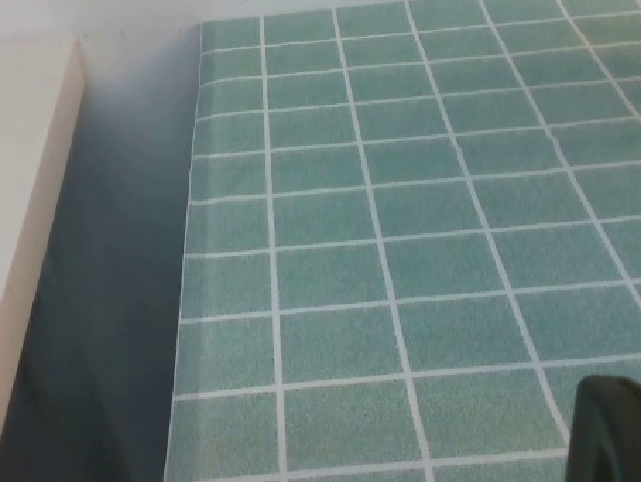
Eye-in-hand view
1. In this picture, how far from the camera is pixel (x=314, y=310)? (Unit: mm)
Maybe 373 mm.
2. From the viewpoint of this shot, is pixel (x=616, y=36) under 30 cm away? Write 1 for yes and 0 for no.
0
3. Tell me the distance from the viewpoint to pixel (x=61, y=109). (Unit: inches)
About 22 in.
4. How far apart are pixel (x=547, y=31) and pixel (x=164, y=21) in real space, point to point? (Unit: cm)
It comes to 27 cm.
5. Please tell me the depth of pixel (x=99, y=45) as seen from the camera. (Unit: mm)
That's 622 mm.
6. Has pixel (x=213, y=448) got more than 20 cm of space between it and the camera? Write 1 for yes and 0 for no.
1
